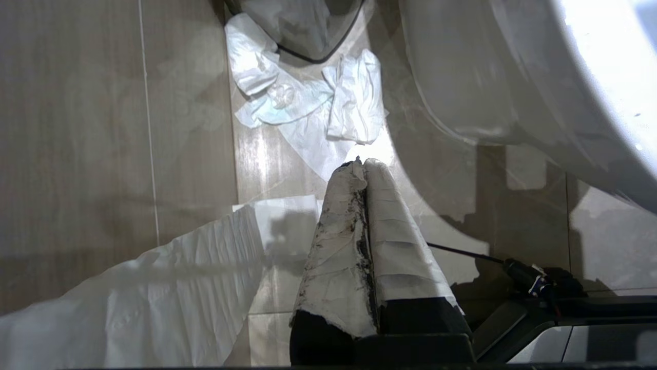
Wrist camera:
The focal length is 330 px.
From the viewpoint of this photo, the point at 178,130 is 42.1 cm away.
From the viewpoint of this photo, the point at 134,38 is 33.8 cm away.
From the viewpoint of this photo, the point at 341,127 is 58.9 cm away.
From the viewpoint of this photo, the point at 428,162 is 60.3 cm away.
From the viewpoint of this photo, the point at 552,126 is 27.6 cm away.
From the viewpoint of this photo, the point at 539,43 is 23.2 cm away.
